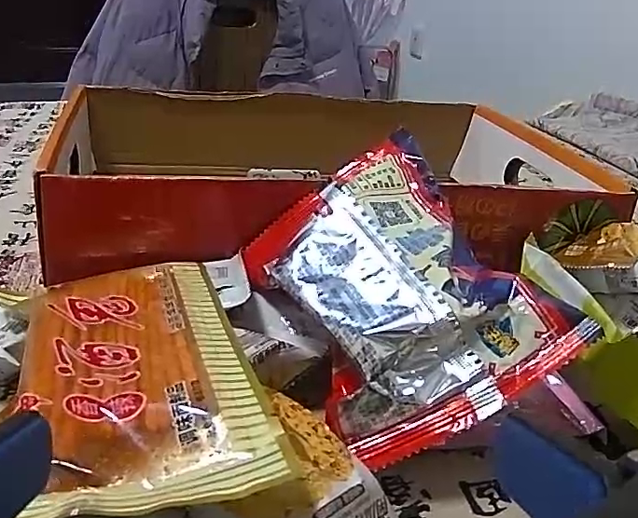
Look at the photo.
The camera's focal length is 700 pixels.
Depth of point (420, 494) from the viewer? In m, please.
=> Roughly 0.237 meters from the viewpoint.
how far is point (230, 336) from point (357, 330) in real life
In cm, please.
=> About 4.4 centimeters apart.
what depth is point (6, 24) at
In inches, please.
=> Approximately 167.5 inches.
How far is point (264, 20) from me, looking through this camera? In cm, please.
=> Depth: 131.9 centimeters.
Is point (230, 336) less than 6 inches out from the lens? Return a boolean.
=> False
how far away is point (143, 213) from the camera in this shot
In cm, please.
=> 31.2 centimeters.
